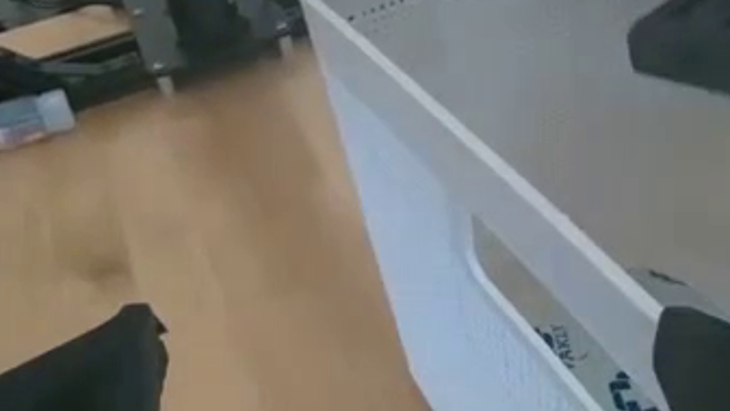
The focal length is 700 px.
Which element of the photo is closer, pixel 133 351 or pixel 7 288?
pixel 133 351

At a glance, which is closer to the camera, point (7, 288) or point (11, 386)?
point (11, 386)

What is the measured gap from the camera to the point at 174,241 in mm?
454

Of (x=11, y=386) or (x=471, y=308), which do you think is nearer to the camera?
(x=11, y=386)

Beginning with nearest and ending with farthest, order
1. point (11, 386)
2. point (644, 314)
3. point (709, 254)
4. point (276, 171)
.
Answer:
point (11, 386) → point (644, 314) → point (709, 254) → point (276, 171)

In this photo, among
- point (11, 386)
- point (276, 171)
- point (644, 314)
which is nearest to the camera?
point (11, 386)

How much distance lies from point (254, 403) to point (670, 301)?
221mm

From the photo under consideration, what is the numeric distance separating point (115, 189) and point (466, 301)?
13.95 inches

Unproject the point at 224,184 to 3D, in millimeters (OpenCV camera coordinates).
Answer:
(-97, -14, 487)

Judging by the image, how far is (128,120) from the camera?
560mm

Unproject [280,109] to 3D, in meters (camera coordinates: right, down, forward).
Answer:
(-0.065, -0.074, 0.545)

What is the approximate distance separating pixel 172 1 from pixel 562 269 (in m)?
0.518

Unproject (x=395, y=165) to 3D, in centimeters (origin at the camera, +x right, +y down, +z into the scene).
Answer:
(0.9, -1.2, 21.1)

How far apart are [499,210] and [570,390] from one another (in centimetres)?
5.2

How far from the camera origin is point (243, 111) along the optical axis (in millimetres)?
549

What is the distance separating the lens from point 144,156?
52.4 centimetres

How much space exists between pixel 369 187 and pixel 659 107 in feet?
0.591

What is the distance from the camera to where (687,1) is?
0.773ft

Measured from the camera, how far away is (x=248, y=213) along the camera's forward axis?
46.4 centimetres

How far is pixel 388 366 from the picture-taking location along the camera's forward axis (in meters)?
0.364

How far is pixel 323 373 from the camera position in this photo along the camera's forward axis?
366 millimetres

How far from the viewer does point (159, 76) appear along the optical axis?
574 millimetres

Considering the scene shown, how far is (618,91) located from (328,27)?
178mm
